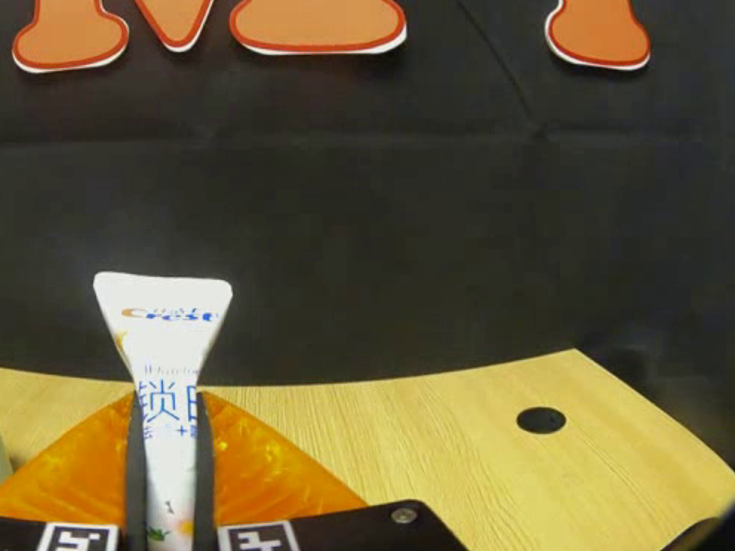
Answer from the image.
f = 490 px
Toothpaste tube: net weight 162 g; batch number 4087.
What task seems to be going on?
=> The gripper is holding a tube of Crest toothpaste, apparently to pick it up or move it.
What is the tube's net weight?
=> The tube's net weight is 162 g.
distance from camera to point (251, 310)?
=> about 45.4cm
If I'm looking through this camera, how far away is point (295, 107)?
=> about 37.4cm
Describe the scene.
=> A gripper with orange fingers and black-and-white markers holds a white Crest tube over a pale wood-grain table with a round black spot on it. Behind the table is a dark backdrop, with the lower parts of orange, red-edged letter-like cutouts along the top.
I want to know how far point (314, 532) is from the camera.
=> about 7.8cm
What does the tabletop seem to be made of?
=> Light wood or wood-look laminate
Find the depth of the toothpaste seen at (162, 356).
=> about 14.3cm
